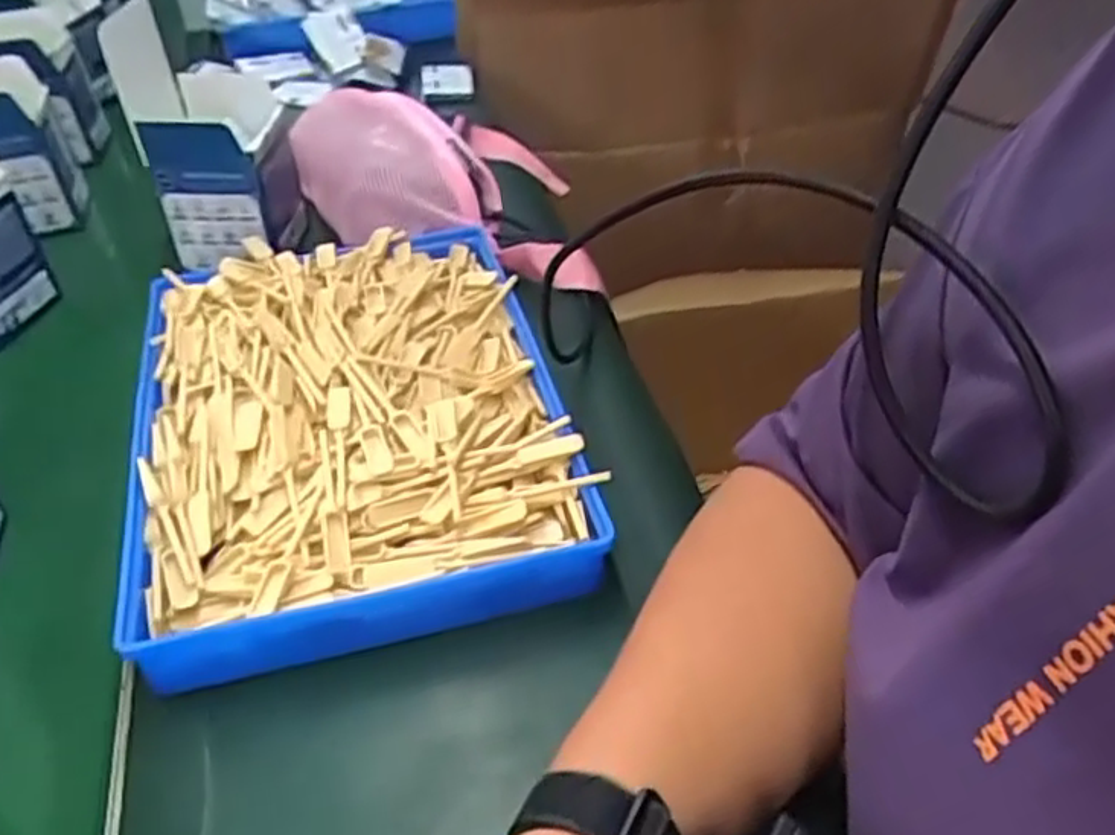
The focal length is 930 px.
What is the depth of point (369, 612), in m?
0.52
